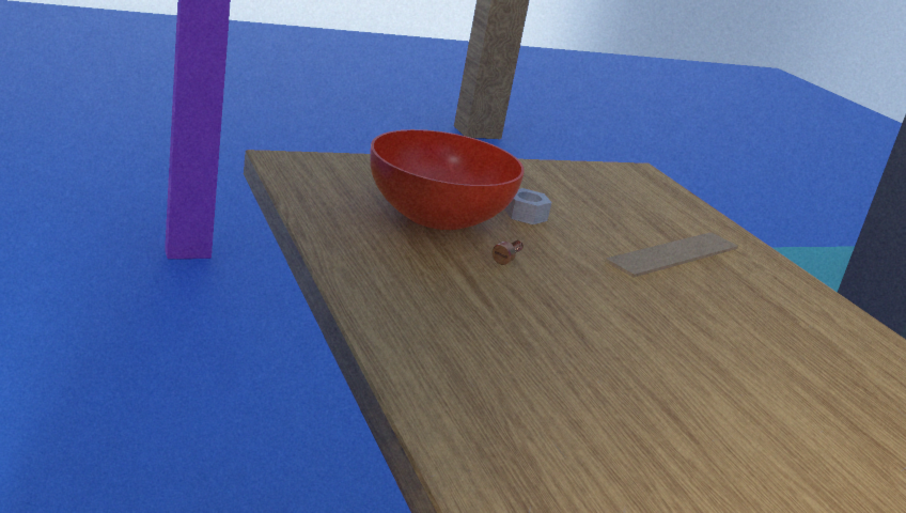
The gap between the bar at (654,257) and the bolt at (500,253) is 82 millimetres.
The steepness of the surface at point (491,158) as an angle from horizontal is 82°.
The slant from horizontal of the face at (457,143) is 85°.
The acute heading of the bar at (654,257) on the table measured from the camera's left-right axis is 41°.
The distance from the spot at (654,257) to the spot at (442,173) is 223 millimetres.
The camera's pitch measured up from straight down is 66°.
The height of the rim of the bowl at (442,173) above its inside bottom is 56 millimetres.
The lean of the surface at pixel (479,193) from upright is 4°.
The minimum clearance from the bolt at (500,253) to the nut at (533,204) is 79 millimetres.
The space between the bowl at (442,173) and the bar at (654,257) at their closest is 101 millimetres.
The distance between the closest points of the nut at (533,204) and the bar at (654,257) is 88 millimetres.
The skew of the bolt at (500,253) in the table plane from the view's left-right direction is 57°.
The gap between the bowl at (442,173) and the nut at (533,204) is 15 millimetres.
